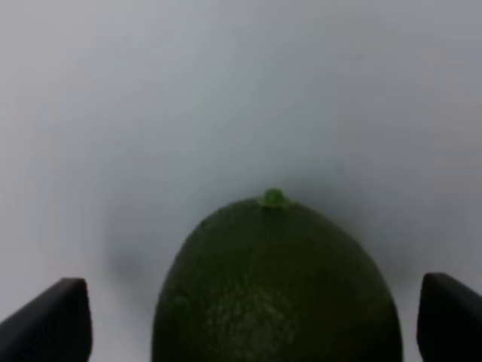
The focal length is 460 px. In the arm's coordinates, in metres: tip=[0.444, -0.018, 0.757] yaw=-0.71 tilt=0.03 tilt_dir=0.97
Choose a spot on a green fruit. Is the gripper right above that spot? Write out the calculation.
Green fruit: pixel (275, 290)
Where the gripper would land: (248, 245)
Error right in the picture ≈ 0.002 m
Error up in the picture ≈ 0.019 m, after correcting for the viewing angle (in raw pixels, the point is below the landing spot)
Picture right, in the arm's axes = (cos(yaw), sin(yaw)) = (cos(-0.71), sin(-0.71)) = (0.758, -0.652)
Picture up, in the arm's axes = (-sin(yaw), cos(yaw)) = (0.652, 0.758)
Move = error right × picture right + error up × picture up = 0.002 × (0.758, -0.652) + 0.019 × (0.652, 0.758) = (0.014, 0.013) m
New position = tip + move = (0.444, -0.018) + (0.014, 0.013) = (0.458, -0.005) m
Distance to move = √(0.014² + 0.013²) = 0.019 m
Lined up (within 0.02 m)? 0.019 < 0.02, so yes
